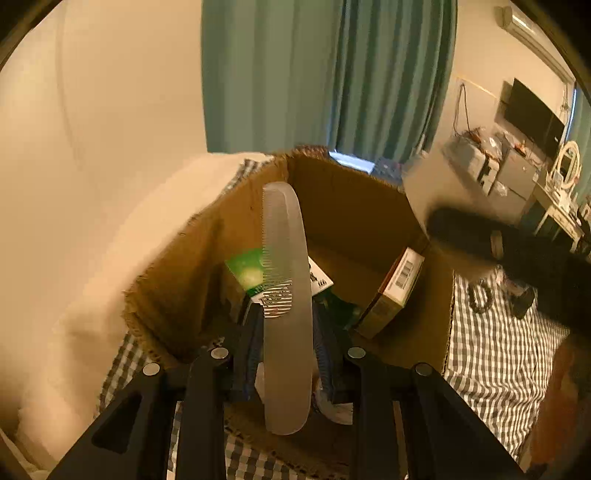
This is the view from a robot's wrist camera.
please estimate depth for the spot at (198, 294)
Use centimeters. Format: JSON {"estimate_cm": 19}
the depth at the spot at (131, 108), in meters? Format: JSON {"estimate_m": 0.24}
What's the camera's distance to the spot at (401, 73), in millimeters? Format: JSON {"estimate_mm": 1158}
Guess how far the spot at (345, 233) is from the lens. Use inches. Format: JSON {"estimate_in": 11}
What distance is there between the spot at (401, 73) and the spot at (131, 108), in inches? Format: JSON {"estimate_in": 72}
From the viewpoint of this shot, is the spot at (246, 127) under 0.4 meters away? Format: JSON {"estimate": false}
